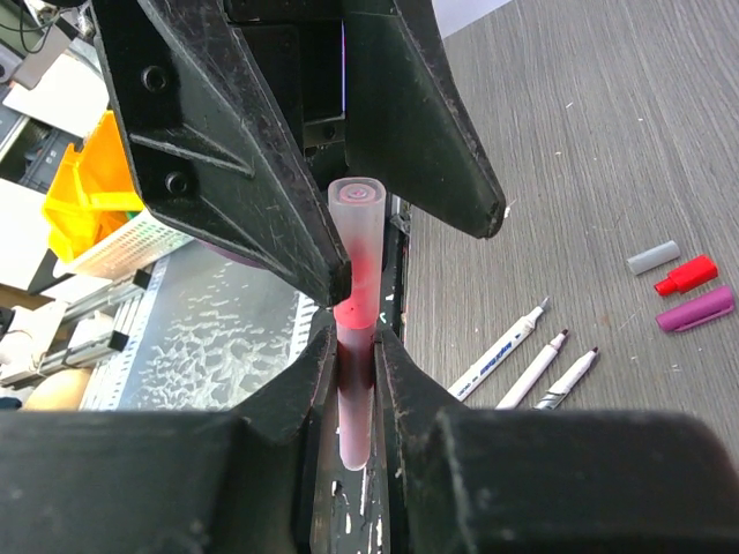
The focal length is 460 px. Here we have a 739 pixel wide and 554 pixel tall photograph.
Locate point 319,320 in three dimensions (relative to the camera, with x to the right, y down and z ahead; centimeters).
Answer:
(-4.6, 4.0, 47.6)

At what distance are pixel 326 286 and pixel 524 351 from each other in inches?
10.62

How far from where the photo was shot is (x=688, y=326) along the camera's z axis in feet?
0.903

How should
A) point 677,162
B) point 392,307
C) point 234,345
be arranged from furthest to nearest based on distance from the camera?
point 234,345 > point 392,307 > point 677,162

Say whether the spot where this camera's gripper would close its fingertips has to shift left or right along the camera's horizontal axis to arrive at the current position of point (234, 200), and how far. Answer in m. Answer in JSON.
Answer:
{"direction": "left", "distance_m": 0.032}

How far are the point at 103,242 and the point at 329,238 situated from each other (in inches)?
28.52

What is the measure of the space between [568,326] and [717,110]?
0.646 feet

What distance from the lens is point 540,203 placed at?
1.268 ft

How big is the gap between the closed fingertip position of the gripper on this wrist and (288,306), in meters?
0.381

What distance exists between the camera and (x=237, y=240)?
12.3 cm

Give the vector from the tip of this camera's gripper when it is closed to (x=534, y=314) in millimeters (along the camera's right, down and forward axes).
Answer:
(129, 6, 187)

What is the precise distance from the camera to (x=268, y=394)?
89 millimetres

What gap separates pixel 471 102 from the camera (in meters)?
0.505

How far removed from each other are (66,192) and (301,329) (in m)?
0.512

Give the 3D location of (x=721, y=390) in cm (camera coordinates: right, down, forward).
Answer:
(20.3, 6.1, 25.4)

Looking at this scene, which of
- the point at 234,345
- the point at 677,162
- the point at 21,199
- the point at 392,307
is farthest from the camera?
the point at 21,199

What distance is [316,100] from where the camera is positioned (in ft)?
0.536

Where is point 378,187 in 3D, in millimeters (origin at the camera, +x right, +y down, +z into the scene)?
(3, -21, 101)

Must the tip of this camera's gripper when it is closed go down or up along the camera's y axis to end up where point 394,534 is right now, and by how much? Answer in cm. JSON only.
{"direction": "down", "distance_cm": 2.3}

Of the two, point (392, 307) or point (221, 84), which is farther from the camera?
point (392, 307)

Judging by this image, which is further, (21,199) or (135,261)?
(21,199)

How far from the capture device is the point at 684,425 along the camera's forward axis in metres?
0.034

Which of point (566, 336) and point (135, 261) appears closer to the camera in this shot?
point (566, 336)

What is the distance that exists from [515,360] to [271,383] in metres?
0.274

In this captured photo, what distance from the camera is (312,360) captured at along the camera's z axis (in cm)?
11.0

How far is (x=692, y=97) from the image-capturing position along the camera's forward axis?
34.9cm

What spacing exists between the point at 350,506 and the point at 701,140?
38.3cm
